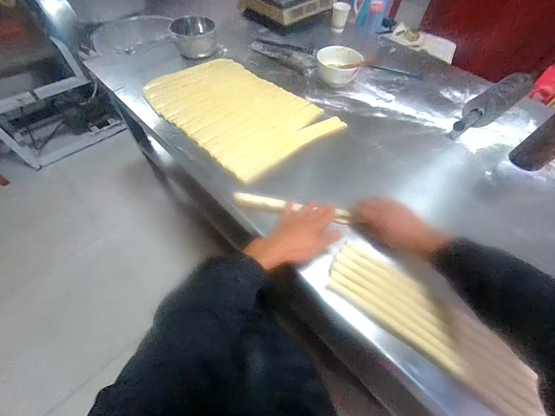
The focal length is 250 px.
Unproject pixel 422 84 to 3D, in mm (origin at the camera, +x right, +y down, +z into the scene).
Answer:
(523, -444, 882)

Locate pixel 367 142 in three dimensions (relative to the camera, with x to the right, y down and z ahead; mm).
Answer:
(247, -180, 671)

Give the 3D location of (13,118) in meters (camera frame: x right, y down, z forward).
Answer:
(-1.582, -0.536, 1.469)

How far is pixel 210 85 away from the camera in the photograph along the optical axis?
2.619 ft

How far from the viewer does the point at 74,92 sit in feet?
5.296

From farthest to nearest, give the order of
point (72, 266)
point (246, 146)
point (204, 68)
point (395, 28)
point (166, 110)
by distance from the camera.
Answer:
point (395, 28), point (72, 266), point (204, 68), point (166, 110), point (246, 146)

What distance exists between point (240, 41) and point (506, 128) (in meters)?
0.974

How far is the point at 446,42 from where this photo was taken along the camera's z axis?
4.855ft

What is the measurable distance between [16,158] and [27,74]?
2.001 feet

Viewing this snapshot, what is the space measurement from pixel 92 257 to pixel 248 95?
1316 mm

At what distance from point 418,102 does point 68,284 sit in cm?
181.6

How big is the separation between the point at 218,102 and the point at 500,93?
81.1 cm

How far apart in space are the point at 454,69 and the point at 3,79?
7.396 feet

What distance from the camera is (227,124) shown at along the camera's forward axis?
701 mm

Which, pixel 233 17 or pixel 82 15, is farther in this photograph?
pixel 82 15

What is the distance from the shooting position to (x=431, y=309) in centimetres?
42.4

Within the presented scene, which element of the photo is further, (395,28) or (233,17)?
(395,28)

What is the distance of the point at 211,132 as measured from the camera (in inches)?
26.59

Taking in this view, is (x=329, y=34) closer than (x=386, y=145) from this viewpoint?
No

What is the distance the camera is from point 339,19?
105.4 centimetres

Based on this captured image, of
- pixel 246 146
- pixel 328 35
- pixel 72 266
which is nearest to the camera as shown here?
pixel 246 146

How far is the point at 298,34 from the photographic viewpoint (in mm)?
1033

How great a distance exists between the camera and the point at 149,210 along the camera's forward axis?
5.645 ft
